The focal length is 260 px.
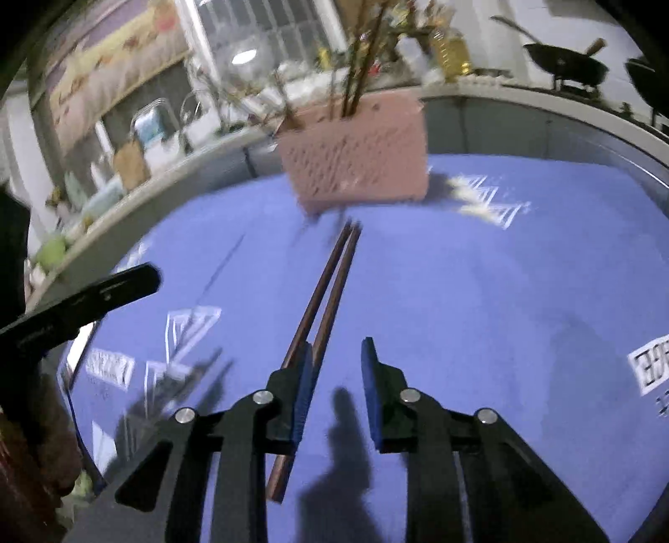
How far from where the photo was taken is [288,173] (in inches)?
10.20

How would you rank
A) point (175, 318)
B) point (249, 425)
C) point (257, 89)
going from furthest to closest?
point (257, 89), point (175, 318), point (249, 425)

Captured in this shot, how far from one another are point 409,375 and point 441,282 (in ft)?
0.248

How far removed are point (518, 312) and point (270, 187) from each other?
42.5 centimetres

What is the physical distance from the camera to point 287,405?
78 millimetres

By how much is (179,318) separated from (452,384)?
0.252 meters

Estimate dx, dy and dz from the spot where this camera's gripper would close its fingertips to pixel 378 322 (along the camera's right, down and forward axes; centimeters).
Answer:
(2.7, -1.2, 4.0)

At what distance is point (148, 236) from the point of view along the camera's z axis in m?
0.489

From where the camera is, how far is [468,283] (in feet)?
0.556

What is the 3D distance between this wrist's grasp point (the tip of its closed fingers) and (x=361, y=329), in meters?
0.044

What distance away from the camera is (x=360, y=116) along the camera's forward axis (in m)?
0.207

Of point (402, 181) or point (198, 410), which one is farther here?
point (402, 181)

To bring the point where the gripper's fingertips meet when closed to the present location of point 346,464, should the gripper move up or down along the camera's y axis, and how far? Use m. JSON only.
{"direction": "down", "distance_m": 0.056}

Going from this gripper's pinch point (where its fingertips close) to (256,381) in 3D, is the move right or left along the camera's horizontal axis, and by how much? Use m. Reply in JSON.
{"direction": "left", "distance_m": 0.056}

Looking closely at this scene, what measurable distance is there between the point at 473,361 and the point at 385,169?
204 mm

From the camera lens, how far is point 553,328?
0.122 metres

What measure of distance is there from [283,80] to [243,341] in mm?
1259

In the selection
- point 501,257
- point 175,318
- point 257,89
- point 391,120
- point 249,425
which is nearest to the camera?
point 249,425

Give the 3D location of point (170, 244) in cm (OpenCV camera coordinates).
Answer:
(-29.7, -7.3, 38.5)

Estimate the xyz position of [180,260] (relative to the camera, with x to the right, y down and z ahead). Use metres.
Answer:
(-0.226, -0.037, 0.322)

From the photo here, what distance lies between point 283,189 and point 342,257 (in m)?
0.234

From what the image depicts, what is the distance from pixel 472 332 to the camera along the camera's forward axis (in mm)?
143

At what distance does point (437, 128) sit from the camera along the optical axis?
714 millimetres

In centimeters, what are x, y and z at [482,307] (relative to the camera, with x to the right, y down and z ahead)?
(9.7, 1.4, 15.3)

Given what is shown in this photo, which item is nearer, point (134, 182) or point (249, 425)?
point (249, 425)

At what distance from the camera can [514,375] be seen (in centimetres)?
11.5

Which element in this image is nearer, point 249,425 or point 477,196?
point 249,425
